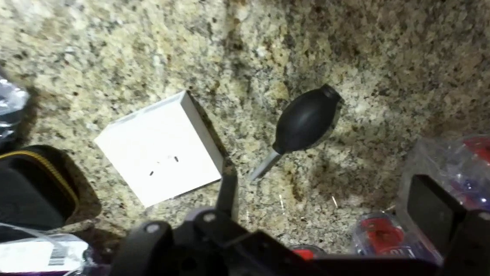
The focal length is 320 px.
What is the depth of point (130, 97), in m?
0.36
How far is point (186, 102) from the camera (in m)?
0.34
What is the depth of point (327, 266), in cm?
9.4
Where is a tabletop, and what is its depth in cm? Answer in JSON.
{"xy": [376, 52], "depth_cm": 35.8}
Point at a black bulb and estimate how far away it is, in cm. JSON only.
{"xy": [306, 119], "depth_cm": 33.7}
